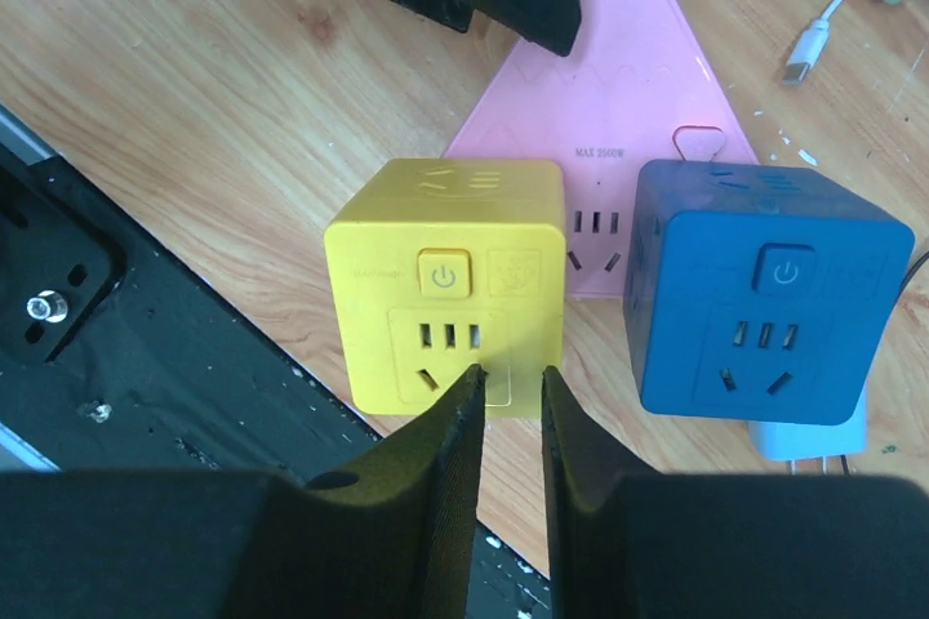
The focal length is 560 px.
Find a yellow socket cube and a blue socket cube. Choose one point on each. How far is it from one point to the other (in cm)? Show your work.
Yellow socket cube: at (445, 258), depth: about 13.2 cm
Blue socket cube: at (767, 298), depth: about 13.7 cm
Offset in the image plane: about 7.9 cm
Depth offset = 13.7 - 13.2 = 0.5 cm
Straight-line distance = sqrt(offset in the image plane^2 + depth offset^2) = sqrt(7.9^2 + 0.5^2) = 7.9 cm
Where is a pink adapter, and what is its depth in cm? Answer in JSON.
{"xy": [600, 116], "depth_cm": 17.8}
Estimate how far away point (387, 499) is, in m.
0.061
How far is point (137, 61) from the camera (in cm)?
22.2
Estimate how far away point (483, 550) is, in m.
0.263
